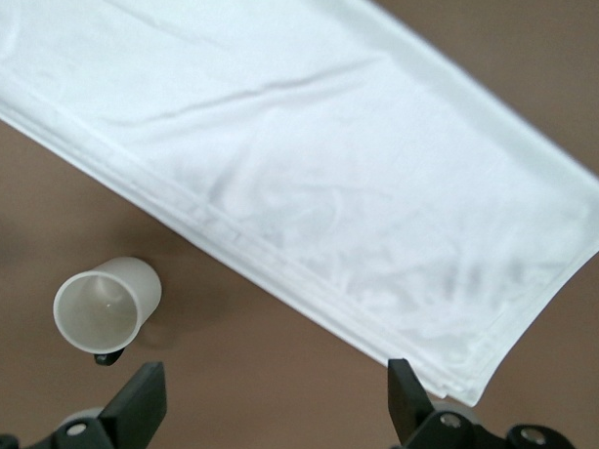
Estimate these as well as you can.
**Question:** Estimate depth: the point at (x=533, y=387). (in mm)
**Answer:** 491 mm

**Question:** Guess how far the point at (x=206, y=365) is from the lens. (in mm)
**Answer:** 471 mm

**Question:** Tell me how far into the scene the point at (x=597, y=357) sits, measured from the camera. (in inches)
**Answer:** 19.0 in

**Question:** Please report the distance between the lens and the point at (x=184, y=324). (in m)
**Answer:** 0.460 m

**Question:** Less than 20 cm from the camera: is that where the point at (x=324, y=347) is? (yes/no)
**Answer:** no

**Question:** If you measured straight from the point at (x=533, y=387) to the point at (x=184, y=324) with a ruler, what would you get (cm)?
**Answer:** 46.1 cm

